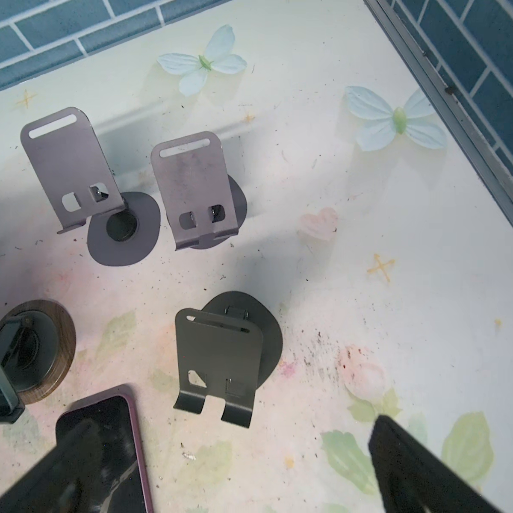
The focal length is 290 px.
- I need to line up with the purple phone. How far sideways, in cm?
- left: 8.7 cm
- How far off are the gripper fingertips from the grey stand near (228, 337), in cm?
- 9.3 cm
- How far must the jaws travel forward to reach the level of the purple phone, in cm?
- 7.6 cm
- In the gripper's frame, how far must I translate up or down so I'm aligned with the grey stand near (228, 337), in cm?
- down: 3.4 cm
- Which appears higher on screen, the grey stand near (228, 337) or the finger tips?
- the grey stand near (228, 337)
